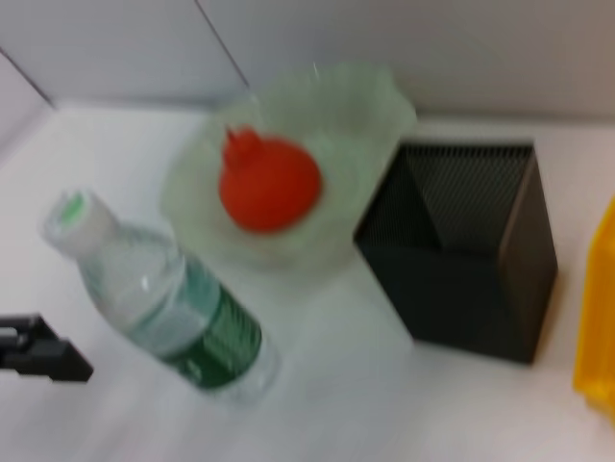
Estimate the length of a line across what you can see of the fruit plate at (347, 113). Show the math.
Real span ≈ 18.3 cm
Opposite edges: (234, 258), (332, 67)
Span in the image = √((332 − 234)² + (258 − 67)²) = 215 px
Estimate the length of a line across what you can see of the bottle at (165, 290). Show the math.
Real span ≈ 5.5 cm
Opposite edges: (130, 339), (190, 256)
Span in the image = √((190 − 130)² + (339 − 256)²) = 102 px
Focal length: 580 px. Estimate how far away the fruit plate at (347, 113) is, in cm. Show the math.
Depth = focal length × real span ÷ span in the image = 580 × 18.3 ÷ 215 = 49.4 cm
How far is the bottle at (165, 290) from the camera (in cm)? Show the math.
Depth = focal length × real span ÷ span in the image = 580 × 5.5 ÷ 102 = 31.3 cm
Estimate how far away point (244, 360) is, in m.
0.36
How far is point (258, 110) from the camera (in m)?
0.53
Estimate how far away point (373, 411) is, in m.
0.34
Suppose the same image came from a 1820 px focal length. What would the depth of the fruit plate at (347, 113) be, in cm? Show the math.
Depth = focal length × real span ÷ span in the image = 1820 × 18.3 ÷ 215 = 154.9 cm
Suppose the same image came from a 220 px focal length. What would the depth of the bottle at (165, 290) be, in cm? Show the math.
Depth = focal length × real span ÷ span in the image = 220 × 5.5 ÷ 102 = 11.9 cm
